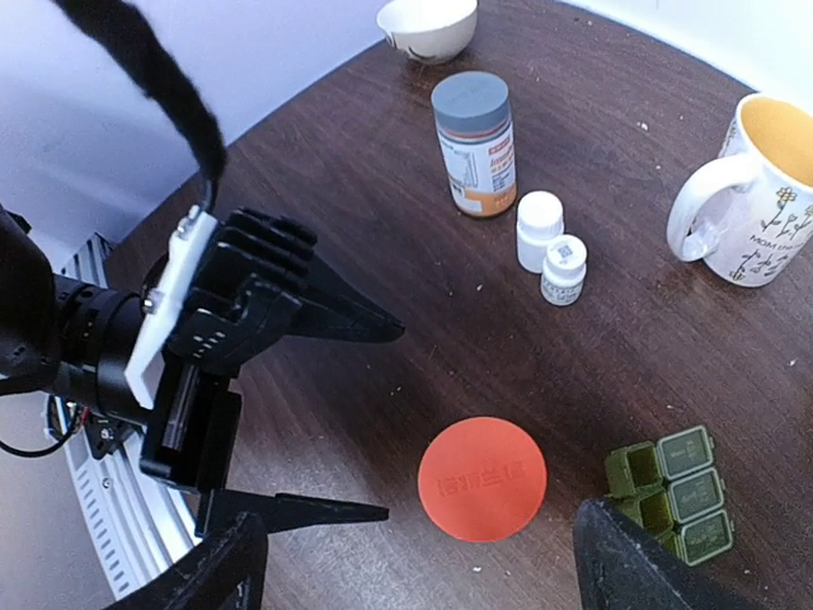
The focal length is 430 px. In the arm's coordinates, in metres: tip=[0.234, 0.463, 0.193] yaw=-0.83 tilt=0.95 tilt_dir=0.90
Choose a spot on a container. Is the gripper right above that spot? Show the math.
Container: pixel (470, 102)
Going straight down, the gripper lands at: (461, 529)
Gap right in the image ≈ 0.026 m
Gap up in the image ≈ 0.237 m
Image right, in the arm's axes = (cos(yaw), sin(yaw)) = (cos(-0.83), sin(-0.83)) = (0.675, -0.738)
Image up, in the arm's axes = (-sin(yaw), cos(yaw)) = (0.738, 0.675)
Move = gap right × image right + gap up × image up = 0.026 × (0.675, -0.738) + 0.237 × (0.738, 0.675) = (0.192, 0.141) m
New position = tip + move = (0.234, 0.463) + (0.192, 0.141) = (0.426, 0.604) m
Length of the move = √(0.192² + 0.141²) = 0.238 m
Lined up (within 0.02 m)? 0.238 ≥ 0.02, so no
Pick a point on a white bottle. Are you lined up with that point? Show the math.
White bottle: pixel (540, 223)
Going straight down, the gripper lands at: (461, 529)
Gap right in the image ≈ 0.055 m
Gap up in the image ≈ 0.173 m
Image right, in the arm's axes = (cos(yaw), sin(yaw)) = (cos(-0.83), sin(-0.83)) = (0.675, -0.738)
Image up, in the arm's axes = (-sin(yaw), cos(yaw)) = (0.738, 0.675)
Move = gap right × image right + gap up × image up = 0.055 × (0.675, -0.738) + 0.173 × (0.738, 0.675) = (0.165, 0.076) m
New position = tip + move = (0.234, 0.463) + (0.165, 0.076) = (0.399, 0.539) m
Length of the move = √(0.165² + 0.076²) = 0.182 m
Lined up (within 0.02 m)? 0.182 ≥ 0.02, so no
